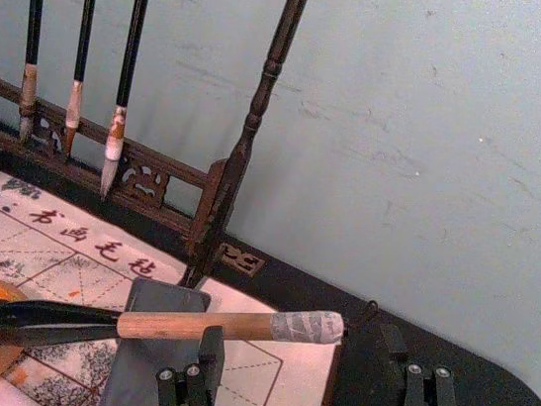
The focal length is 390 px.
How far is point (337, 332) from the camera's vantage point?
0.174 metres

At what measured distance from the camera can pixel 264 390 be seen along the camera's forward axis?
0.928 ft

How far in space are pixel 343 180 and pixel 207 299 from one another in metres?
0.206

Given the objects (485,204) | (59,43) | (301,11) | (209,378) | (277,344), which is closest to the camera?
(209,378)

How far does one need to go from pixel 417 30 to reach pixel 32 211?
38.9 cm

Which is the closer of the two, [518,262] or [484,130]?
[484,130]

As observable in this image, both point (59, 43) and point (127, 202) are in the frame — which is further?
point (59, 43)

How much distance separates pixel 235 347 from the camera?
1.020 ft

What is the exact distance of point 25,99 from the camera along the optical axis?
1.050ft

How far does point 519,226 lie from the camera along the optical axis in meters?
0.366

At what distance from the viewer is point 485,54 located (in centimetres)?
32.9

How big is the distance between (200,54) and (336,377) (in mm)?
337

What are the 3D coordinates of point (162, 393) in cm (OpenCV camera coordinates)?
(-3.6, 6.4, 12.8)

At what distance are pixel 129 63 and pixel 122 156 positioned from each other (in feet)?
0.261

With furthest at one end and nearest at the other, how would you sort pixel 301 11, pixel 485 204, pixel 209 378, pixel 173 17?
pixel 173 17, pixel 485 204, pixel 301 11, pixel 209 378

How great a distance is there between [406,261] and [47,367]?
335 millimetres

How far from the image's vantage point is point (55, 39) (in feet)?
1.477

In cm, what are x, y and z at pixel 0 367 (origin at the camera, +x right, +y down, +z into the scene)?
(-15.8, 9.7, 22.9)

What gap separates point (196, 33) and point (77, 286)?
0.876 feet

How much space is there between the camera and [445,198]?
1.244ft

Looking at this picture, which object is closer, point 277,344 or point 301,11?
point 301,11

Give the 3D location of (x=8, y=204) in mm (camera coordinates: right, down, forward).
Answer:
(-244, 2, 368)

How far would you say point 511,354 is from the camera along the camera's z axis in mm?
410
